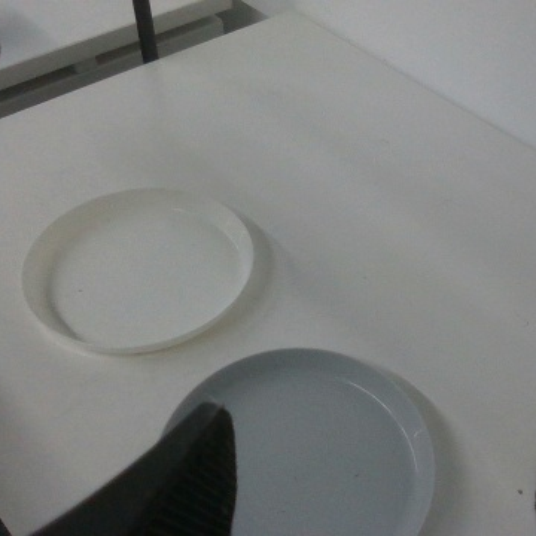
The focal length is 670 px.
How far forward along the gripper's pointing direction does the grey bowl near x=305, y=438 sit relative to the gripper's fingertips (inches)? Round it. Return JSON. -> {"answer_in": 12}
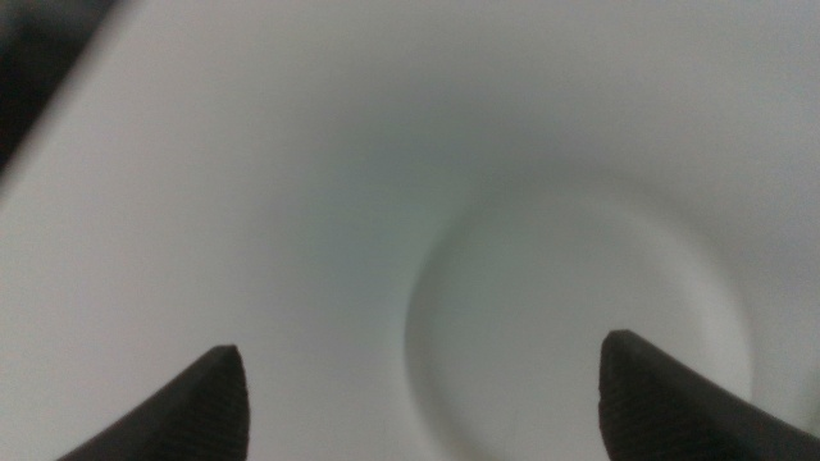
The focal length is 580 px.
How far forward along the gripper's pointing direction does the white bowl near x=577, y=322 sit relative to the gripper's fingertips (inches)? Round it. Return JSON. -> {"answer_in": 7}
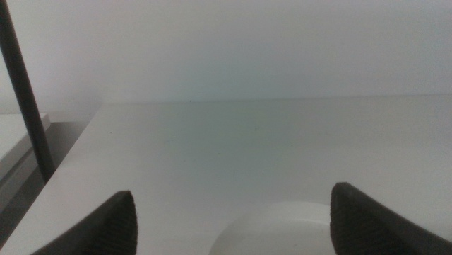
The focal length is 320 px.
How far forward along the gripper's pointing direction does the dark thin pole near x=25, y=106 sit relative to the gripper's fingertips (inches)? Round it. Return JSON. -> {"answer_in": 12}
